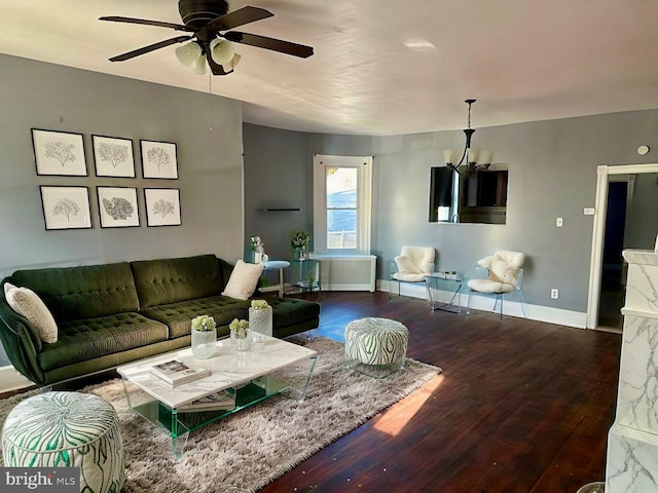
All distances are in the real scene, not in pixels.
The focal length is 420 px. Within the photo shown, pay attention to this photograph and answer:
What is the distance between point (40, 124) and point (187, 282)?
186 centimetres

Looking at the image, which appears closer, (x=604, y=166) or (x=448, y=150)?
(x=604, y=166)

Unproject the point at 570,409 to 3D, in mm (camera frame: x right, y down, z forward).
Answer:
(1759, 1189, 3064)

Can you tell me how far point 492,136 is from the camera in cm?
580

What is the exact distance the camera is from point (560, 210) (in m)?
5.27

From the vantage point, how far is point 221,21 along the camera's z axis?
2109 millimetres

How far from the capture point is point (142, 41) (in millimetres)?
2932

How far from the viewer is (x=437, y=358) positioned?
3.99 m

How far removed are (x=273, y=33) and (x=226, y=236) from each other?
2566 millimetres

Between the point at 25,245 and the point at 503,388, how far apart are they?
4.04 metres

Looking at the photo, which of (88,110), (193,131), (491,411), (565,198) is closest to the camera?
(491,411)

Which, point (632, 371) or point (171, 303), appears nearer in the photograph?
point (632, 371)

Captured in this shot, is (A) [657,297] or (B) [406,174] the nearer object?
(A) [657,297]

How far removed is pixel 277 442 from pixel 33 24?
3023 millimetres

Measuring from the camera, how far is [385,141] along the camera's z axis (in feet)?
22.8

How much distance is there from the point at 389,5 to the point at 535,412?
285 centimetres

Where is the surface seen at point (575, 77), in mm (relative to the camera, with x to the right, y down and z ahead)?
(2035, -1397, 3471)

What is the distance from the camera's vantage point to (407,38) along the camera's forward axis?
2732 mm

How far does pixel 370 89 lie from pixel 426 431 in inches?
119

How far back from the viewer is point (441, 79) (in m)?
3.65

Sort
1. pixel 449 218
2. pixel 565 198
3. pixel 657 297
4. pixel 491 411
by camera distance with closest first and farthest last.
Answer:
1. pixel 657 297
2. pixel 491 411
3. pixel 565 198
4. pixel 449 218

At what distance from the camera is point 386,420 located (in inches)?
112

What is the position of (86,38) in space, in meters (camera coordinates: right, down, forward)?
(-1.67, -1.44, 2.90)
